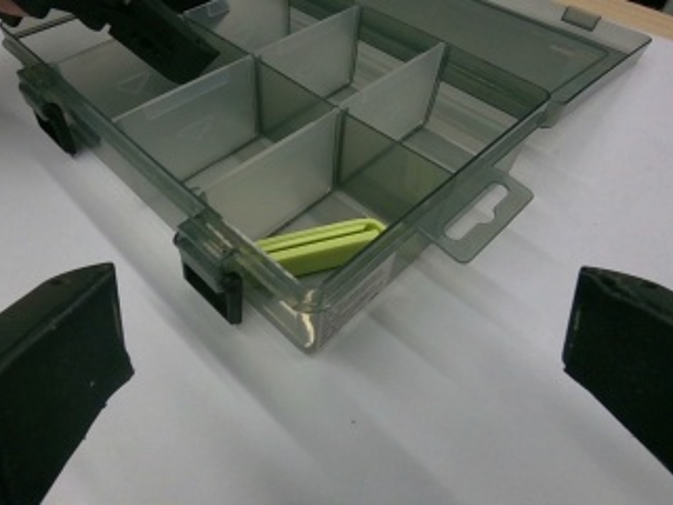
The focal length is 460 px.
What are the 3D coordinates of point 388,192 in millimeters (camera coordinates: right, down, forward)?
(19, -22, 173)

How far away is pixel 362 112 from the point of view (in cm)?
17.7

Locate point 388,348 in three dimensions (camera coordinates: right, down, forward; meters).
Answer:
(0.017, 0.032, 0.154)

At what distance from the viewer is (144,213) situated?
181 millimetres

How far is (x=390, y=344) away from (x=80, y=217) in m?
0.132

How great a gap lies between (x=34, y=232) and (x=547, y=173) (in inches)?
8.64

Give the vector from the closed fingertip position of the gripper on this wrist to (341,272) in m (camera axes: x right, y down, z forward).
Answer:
(0.001, -0.001, 0.013)

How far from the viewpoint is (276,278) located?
0.120 metres

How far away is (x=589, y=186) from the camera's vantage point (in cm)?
20.9

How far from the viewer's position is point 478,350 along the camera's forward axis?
0.156 metres

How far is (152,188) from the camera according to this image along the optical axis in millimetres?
161

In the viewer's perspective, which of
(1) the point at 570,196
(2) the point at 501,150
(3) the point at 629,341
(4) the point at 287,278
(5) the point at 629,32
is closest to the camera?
(3) the point at 629,341

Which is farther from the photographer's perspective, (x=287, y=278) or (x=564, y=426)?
(x=564, y=426)

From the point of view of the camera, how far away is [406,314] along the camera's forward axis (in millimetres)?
162

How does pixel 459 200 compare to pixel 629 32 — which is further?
pixel 629 32

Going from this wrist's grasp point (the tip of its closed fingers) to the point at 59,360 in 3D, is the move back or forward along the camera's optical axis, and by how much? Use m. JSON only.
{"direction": "back", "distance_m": 0.050}

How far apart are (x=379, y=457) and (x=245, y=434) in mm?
40

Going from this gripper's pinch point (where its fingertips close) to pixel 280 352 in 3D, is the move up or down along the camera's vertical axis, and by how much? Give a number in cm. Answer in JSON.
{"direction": "down", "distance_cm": 2.7}

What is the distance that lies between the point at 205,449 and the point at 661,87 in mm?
289

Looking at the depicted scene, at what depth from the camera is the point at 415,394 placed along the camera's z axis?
145 mm

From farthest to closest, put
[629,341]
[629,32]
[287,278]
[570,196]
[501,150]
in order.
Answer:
1. [629,32]
2. [570,196]
3. [501,150]
4. [287,278]
5. [629,341]

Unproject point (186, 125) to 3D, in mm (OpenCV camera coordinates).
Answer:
(-60, -50, 177)

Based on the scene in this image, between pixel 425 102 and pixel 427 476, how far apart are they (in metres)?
0.155

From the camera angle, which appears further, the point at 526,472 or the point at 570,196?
the point at 570,196

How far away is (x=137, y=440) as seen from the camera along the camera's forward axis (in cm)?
12.9

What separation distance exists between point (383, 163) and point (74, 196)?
0.129 m

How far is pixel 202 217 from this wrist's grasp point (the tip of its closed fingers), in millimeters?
47
